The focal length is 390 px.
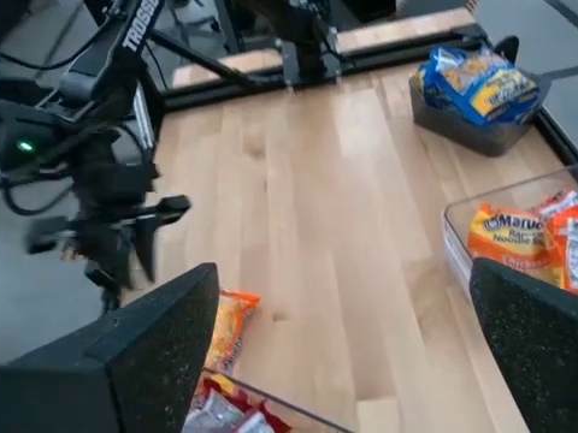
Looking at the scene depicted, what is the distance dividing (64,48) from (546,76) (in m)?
3.79

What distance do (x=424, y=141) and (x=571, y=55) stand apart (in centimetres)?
209.3

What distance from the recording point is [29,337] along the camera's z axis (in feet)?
5.20

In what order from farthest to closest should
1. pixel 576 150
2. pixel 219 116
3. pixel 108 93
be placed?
pixel 219 116
pixel 576 150
pixel 108 93

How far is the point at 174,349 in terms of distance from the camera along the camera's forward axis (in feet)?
0.27

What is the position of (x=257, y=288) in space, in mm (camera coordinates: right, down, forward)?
(-46, 104, 572)

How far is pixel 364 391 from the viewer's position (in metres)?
0.45

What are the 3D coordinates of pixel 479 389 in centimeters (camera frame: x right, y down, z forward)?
(21.7, 19.6, 42.8)

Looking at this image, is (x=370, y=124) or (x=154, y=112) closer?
(x=370, y=124)

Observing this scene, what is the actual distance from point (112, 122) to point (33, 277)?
166.6 cm

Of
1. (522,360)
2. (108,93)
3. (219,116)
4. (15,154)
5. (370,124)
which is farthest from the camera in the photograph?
(219,116)

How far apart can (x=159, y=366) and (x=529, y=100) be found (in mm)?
695

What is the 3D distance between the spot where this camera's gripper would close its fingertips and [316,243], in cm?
49.1

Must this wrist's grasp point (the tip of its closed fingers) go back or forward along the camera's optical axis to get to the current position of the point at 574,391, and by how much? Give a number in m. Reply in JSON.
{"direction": "back", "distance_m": 0.041}

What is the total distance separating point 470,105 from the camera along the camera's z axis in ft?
1.91

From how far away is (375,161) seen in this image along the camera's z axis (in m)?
0.68

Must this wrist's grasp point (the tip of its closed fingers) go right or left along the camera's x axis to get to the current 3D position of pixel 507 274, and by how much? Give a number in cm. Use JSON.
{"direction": "right", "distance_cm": 3.6}

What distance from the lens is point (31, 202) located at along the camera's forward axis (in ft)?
6.91

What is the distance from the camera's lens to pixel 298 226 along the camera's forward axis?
62.6 centimetres

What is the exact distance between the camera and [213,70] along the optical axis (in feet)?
2.85

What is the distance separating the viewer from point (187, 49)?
834mm

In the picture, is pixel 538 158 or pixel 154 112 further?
pixel 154 112

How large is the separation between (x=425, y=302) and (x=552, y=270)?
0.15m

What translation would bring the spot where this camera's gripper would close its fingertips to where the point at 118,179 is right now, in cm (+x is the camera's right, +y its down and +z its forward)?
(-20.0, -5.8, 32.3)

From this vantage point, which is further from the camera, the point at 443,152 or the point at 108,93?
the point at 443,152

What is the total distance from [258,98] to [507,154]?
1.721ft

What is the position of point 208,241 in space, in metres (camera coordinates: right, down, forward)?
(-0.130, 0.040, 0.645)
